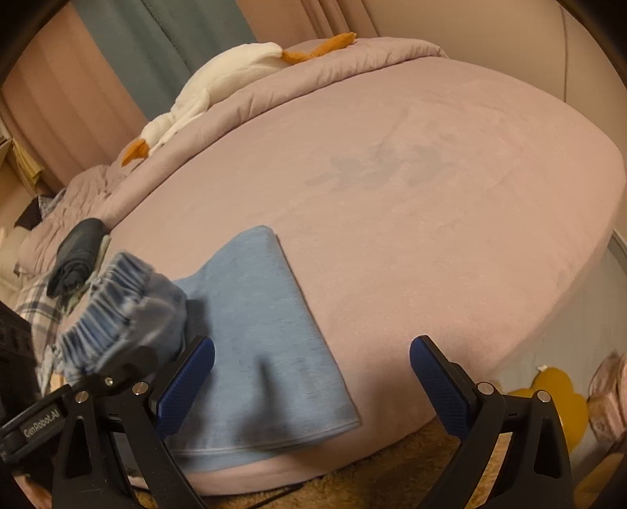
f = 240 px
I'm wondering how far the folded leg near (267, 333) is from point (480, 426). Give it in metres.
0.147 meters

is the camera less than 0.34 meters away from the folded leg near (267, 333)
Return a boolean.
True

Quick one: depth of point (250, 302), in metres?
0.183 meters

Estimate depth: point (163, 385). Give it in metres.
0.065 meters

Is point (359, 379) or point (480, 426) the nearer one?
Point (480, 426)

